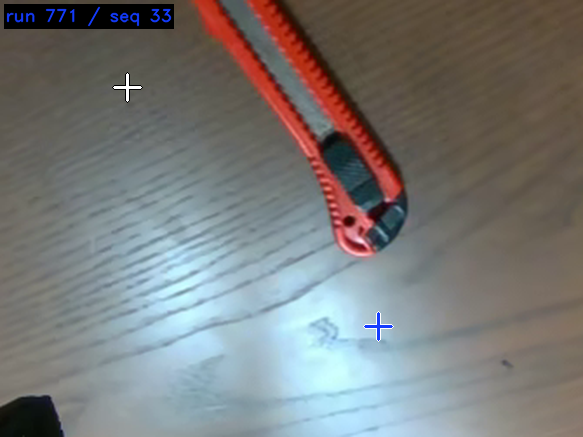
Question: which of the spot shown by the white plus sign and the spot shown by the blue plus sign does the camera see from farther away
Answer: the spot shown by the blue plus sign

